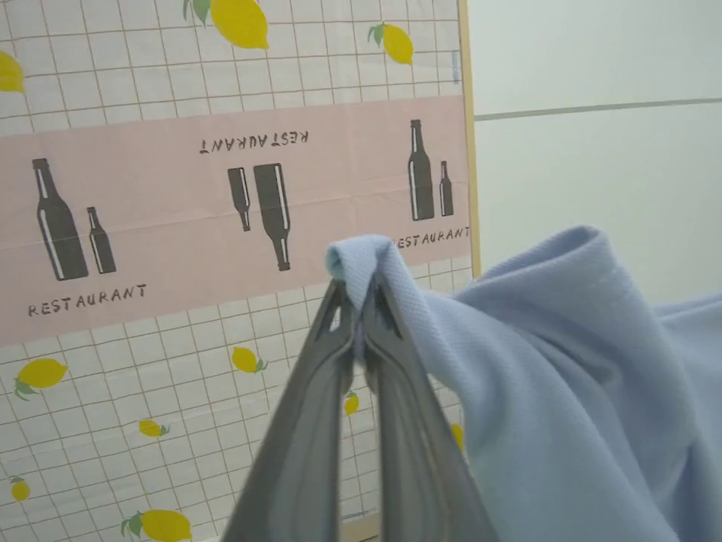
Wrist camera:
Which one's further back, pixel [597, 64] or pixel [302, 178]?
Pixel [597, 64] is the farther one.
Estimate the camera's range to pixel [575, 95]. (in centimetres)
About 96.7 cm from the camera.
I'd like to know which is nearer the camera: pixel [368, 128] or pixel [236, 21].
That would be pixel [236, 21].
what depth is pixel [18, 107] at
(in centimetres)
Looks like 45.5 cm.
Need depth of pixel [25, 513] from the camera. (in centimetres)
Somewhere near 59.0 cm.
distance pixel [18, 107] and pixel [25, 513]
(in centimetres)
My estimate is 67.1 cm.
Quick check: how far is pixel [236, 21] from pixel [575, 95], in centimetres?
Straight line: 88.2 cm.
